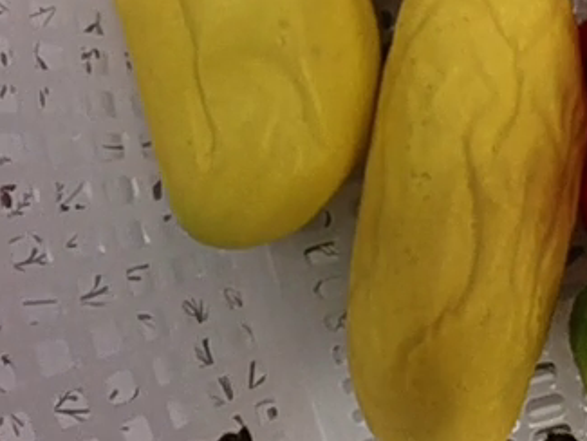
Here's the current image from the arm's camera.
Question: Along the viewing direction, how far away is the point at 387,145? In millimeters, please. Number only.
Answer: 119

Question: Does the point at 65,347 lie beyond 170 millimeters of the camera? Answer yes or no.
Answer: No.

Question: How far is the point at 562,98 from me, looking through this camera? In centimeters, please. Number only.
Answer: 11.1

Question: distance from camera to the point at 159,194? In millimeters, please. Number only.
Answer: 153

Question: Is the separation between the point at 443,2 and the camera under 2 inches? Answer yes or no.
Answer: No.

